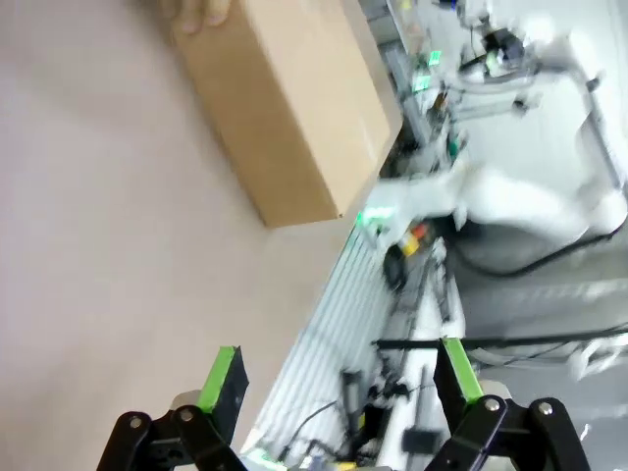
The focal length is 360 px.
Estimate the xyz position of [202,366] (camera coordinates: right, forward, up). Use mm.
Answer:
(-110, 327, -124)

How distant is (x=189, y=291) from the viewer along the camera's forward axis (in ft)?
1.07

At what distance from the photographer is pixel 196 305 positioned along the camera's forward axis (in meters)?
0.33

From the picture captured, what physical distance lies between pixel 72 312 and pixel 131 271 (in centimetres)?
6.6

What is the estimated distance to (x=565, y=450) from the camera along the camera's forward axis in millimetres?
64

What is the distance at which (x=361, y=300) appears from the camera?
36.51 inches

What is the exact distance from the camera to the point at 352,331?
876 mm

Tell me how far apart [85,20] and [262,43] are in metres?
0.17

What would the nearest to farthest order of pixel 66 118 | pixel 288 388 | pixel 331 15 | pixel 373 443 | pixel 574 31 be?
pixel 66 118 < pixel 331 15 < pixel 288 388 < pixel 373 443 < pixel 574 31

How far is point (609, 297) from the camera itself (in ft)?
7.58

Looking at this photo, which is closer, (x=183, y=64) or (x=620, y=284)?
(x=183, y=64)

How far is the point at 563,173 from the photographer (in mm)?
2892

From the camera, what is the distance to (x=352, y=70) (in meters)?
0.45

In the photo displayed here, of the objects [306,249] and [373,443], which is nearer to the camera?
[306,249]

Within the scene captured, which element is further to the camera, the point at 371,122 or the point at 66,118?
the point at 371,122

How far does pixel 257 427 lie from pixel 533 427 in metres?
0.56

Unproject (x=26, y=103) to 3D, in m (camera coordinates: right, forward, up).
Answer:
(-0.221, 0.194, 0.106)

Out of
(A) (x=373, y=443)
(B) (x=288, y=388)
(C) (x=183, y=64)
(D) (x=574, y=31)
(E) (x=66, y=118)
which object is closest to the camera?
(E) (x=66, y=118)

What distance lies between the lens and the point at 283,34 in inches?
12.37

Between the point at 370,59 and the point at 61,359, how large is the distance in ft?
2.86

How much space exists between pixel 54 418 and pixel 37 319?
3.09 inches

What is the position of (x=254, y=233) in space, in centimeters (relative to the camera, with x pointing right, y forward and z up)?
(-6.9, 41.1, 0.9)

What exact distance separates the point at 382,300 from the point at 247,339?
2.373ft
